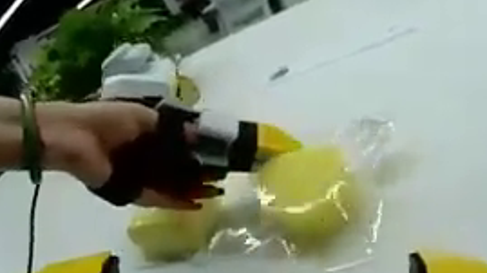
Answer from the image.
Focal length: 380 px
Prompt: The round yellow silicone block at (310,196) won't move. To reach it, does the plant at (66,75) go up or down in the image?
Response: down

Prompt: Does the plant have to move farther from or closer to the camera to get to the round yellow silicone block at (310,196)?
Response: closer

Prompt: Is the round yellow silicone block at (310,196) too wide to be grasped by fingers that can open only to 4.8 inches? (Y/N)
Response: N

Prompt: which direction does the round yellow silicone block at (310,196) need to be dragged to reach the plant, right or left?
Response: left

